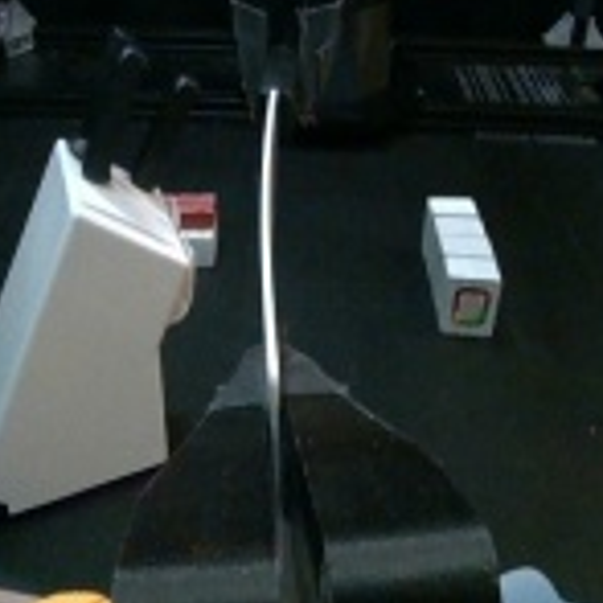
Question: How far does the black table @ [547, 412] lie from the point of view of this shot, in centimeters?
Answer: ~36 cm

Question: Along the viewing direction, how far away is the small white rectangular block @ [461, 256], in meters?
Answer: ~0.40 m

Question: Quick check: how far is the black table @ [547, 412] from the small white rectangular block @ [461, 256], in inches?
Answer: ~3 in

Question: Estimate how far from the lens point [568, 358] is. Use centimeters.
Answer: ~39 cm

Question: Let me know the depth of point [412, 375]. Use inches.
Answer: ~15 in

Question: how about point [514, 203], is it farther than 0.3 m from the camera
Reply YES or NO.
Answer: YES

